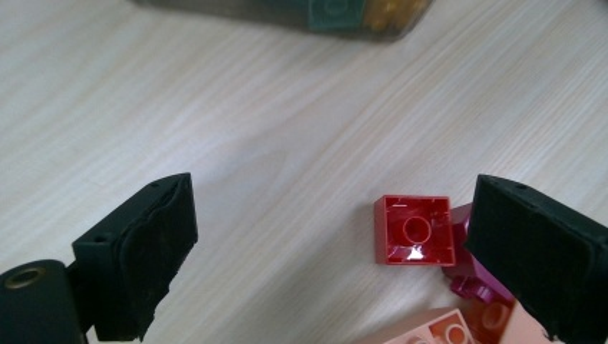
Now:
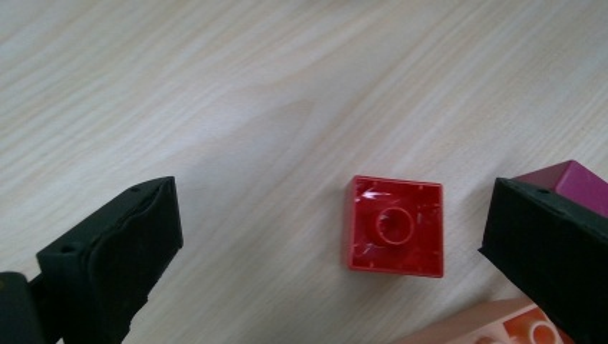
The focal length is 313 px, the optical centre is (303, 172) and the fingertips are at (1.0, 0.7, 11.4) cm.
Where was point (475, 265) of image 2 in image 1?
[417, 281]
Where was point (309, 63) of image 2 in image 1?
[284, 119]
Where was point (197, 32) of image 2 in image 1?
[195, 95]
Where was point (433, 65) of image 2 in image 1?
[385, 118]
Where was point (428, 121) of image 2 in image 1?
[380, 165]
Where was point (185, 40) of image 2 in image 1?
[185, 102]
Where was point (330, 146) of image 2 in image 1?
[302, 188]
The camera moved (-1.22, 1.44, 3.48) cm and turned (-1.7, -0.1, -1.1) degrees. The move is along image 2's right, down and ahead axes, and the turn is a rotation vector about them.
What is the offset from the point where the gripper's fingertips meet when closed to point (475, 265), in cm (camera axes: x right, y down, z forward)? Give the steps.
Same point in image 1: (417, 281)
Lens distortion: small
Without the rotation = (417, 281) rotated by (1.7, 0.1, 1.1) degrees = (414, 273)
Shift in x = 414 − 475 = -61 px
Pixels from centre = 414 − 303 = 111 px
Depth = (focal length × move right − pixels from centre × move ahead) / shift = (313 × (-1.22) − 111 × 3.48) / (-61) = (-381.86 − 386.28) / (-61) = -768.14 / (-61) = 12.6 cm
Right of the camera = (x − centre x) × depth / focal length = (475 − 303) × 12.6 / 313 = 6.9 cm
Down from the camera = (y − centre y) × depth / focal length = (265 − 172) × 12.6 / 313 = 3.7 cm
From the fingertips = (right, down, depth) − fingertips = (6.9, 3.7, 12.6) − (1.0, 0.7, 11.4) = (5.9, 3.0, 1.2) cm
Would the fingertips close on that exact spot? no
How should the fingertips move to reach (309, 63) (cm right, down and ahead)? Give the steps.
Same point in image 1: (284, 119)
Lens distortion: small
Without the rotation = (284, 119) rotated by (1.7, 0.1, 1.1) degrees = (286, 109)
Shift in y = 109 − 63 = 46 px
Pixels from centre = 109 − 172 = -63 px
Depth = (focal length × move down − pixels from centre × move ahead) / shift = (313 × 1.44 − (-63) × 3.48) / 46 = (450.72 − (-219.24)) / 46 = 669.96 / 46 = 14.6 cm
Right of the camera = (x − centre x) × depth / focal length = (309 − 303) × 14.6 / 313 = 0.3 cm
Down from the camera = (y − centre y) × depth / focal length = (63 − 172) × 14.6 / 313 = -5.1 cm
From the fingertips = (right, down, depth) − fingertips = (0.3, -5.1, 14.6) − (1.0, 0.7, 11.4) = (-0.7, -5.8, 3.2) cm
Would the fingertips close on that exact spot? no
